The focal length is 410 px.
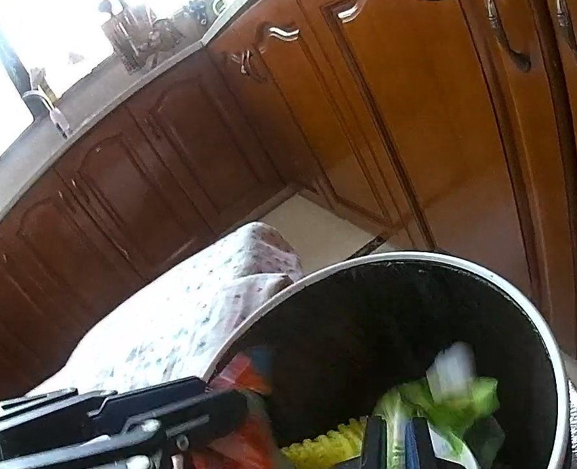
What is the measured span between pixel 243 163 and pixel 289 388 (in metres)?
1.433

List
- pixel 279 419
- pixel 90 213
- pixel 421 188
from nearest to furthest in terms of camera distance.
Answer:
1. pixel 279 419
2. pixel 421 188
3. pixel 90 213

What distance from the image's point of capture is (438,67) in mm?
448

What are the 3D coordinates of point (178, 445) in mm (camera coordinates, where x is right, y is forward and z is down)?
(-42, 126, 70)

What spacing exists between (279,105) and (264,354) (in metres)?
0.981

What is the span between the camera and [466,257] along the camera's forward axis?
692 mm

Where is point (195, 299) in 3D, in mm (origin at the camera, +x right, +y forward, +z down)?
(-91, 382, 59)

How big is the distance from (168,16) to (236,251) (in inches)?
62.88

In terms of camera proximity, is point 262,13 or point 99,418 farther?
point 262,13

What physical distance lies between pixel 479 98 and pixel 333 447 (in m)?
0.407

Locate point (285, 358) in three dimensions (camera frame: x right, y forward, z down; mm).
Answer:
(-3, 255, 80)

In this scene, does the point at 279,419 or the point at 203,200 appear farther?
the point at 203,200

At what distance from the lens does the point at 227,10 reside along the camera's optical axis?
3.032 feet

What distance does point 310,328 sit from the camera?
0.258m

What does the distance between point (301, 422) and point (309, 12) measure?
2.089 feet

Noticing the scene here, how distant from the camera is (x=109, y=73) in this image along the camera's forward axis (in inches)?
67.70

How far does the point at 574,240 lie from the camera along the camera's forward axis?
15.44 inches

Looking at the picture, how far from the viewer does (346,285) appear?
24.9 centimetres

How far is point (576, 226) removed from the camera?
38.0 cm

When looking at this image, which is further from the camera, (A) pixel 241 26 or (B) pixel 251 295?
(A) pixel 241 26

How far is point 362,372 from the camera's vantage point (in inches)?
10.57

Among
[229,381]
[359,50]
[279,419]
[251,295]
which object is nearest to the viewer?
[229,381]

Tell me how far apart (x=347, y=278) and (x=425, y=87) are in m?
0.369
